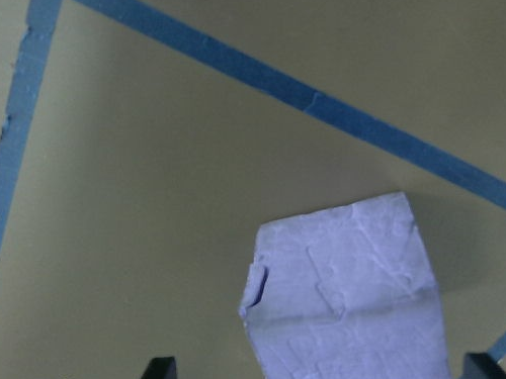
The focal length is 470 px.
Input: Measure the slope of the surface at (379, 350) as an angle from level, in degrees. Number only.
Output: 1
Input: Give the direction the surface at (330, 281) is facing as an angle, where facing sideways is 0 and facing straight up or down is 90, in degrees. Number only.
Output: 1
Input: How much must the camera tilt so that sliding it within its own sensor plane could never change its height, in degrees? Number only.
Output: 29
